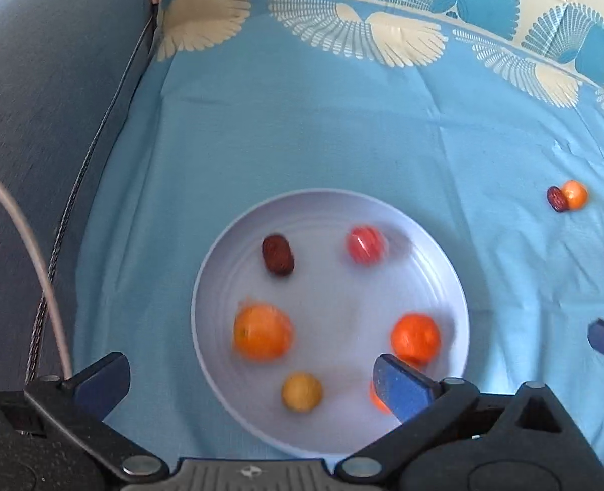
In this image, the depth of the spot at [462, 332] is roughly 255 mm.
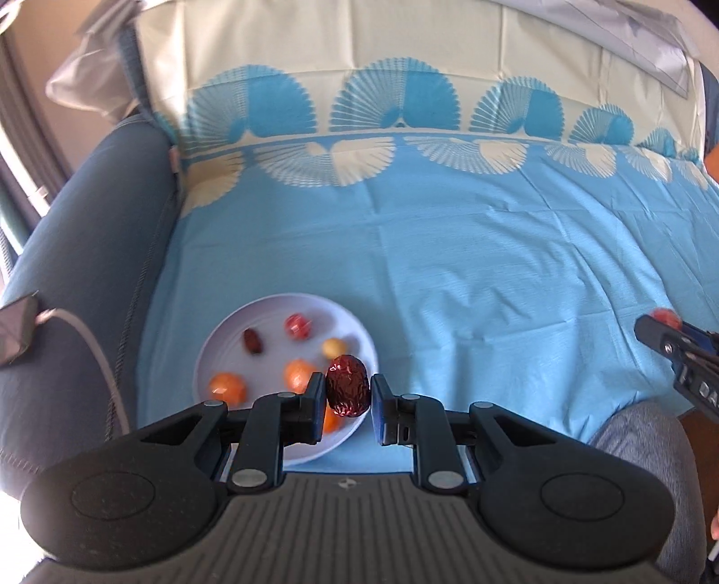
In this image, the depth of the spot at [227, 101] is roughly 517 mm.
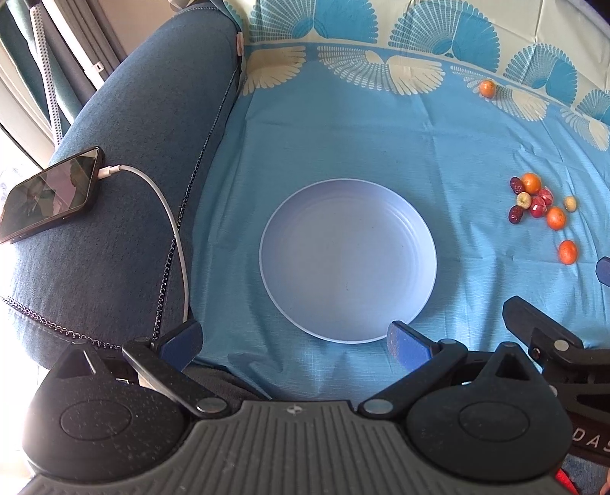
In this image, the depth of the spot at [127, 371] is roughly 82 mm.
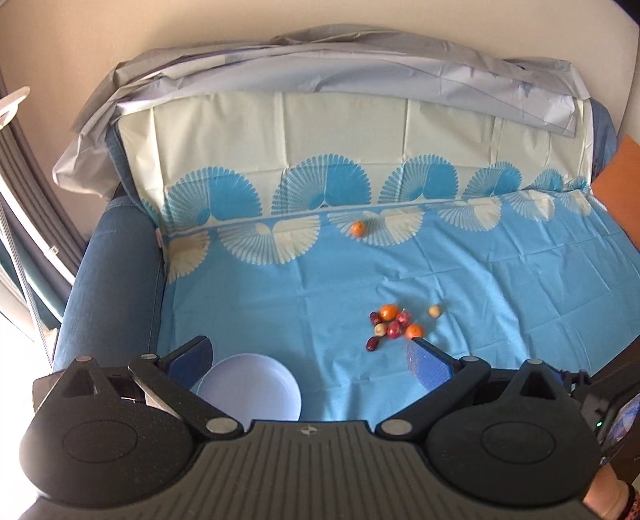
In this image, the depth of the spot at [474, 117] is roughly 695 mm.
